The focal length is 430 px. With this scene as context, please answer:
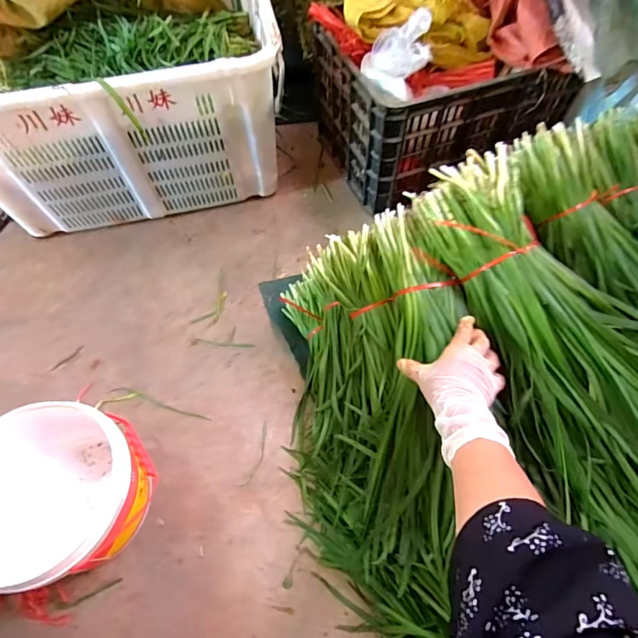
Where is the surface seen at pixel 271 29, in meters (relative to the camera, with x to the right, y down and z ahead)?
(-0.088, -0.533, 0.780)

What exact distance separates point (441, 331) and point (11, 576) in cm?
65.5

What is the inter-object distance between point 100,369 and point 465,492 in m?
0.76

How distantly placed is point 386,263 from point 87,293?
0.71 meters

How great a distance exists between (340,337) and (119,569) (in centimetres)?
51.0

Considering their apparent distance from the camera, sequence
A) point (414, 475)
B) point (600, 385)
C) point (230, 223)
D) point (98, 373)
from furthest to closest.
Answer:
point (230, 223)
point (98, 373)
point (414, 475)
point (600, 385)

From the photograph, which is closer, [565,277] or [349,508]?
[565,277]

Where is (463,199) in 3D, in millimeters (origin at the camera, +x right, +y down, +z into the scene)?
(184, -152, 540)

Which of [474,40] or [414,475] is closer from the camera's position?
[414,475]

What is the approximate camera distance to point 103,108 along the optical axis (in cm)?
75.5

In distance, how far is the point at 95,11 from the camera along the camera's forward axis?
0.99m

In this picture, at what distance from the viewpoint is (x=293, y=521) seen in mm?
704

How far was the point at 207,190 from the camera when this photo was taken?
1.02m

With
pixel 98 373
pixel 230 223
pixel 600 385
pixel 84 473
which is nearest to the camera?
pixel 600 385

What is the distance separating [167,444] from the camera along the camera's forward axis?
0.78 m

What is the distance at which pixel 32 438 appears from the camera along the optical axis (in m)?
0.69

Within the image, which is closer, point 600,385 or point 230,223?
point 600,385

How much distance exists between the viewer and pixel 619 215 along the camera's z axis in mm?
645

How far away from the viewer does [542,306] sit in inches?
19.93

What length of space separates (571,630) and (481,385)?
0.883 ft

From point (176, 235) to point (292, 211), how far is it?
285 millimetres

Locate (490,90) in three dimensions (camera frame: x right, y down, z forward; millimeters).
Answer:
(330, -439, 811)

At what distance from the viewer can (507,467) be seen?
1.116 ft
